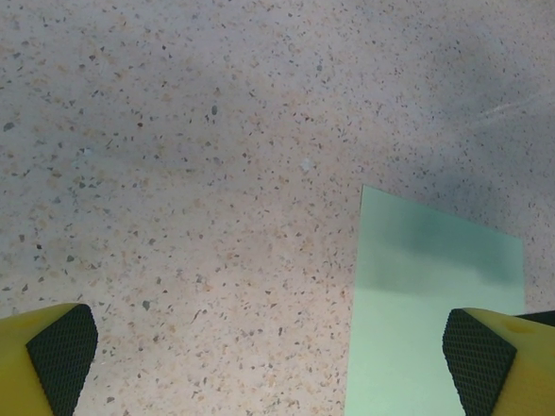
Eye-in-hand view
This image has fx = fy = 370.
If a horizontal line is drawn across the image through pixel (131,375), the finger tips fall above it.
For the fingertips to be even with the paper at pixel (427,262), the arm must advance 14.4 cm.
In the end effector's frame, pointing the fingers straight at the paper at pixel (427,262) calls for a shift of 11.2 cm to the right and 9.3 cm down.
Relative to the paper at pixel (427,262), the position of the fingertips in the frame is lower.
